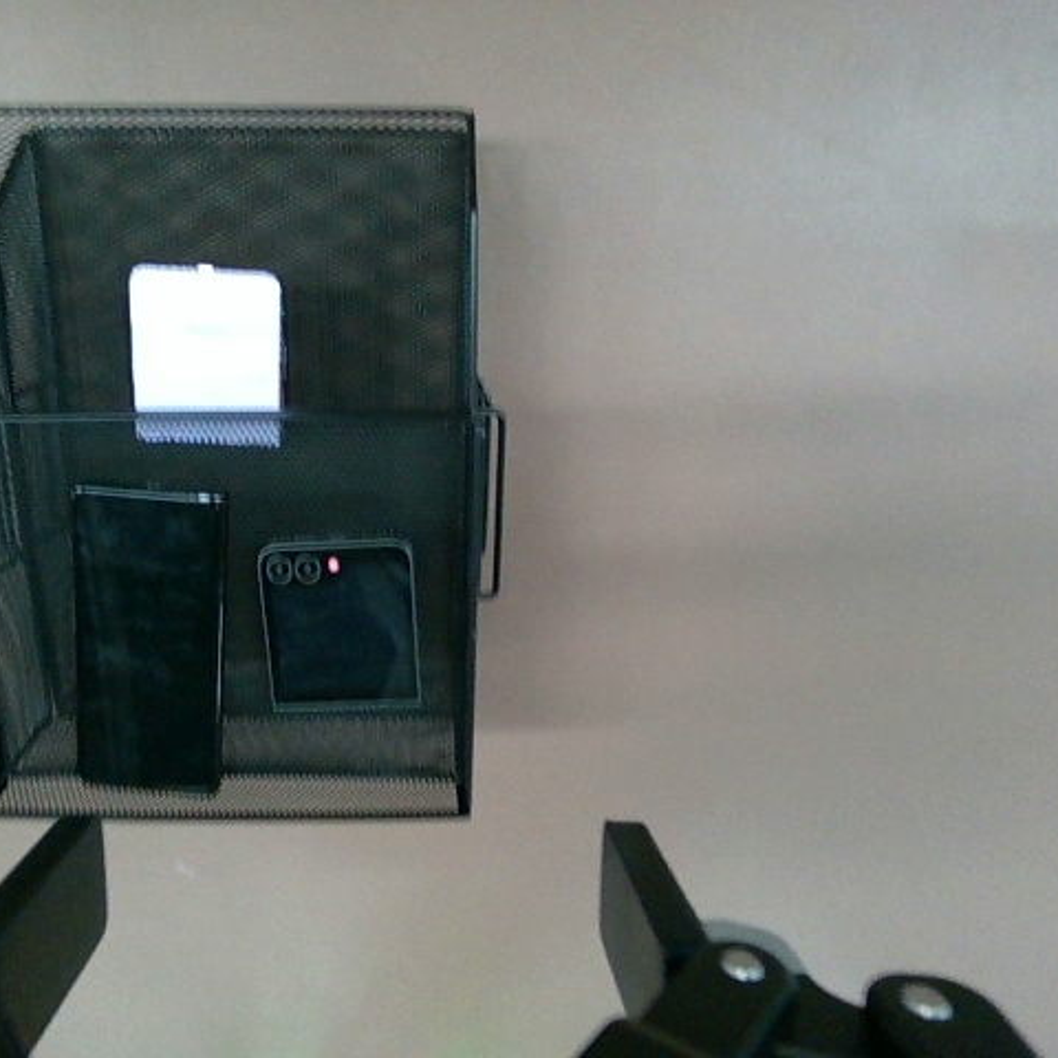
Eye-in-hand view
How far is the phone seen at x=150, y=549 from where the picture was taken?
15.4 inches.
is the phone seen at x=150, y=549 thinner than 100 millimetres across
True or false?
True.
